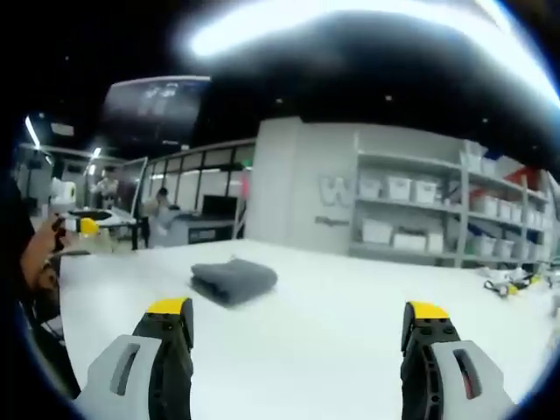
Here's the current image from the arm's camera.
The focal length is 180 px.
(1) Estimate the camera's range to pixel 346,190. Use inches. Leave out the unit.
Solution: 108.0
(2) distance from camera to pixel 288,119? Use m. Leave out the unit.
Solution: 2.945
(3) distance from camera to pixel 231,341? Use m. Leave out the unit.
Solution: 0.248
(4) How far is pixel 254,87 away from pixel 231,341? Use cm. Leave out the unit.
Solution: 309.4
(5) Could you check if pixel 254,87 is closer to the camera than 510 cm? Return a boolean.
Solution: true
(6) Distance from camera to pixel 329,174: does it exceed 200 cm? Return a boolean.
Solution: true
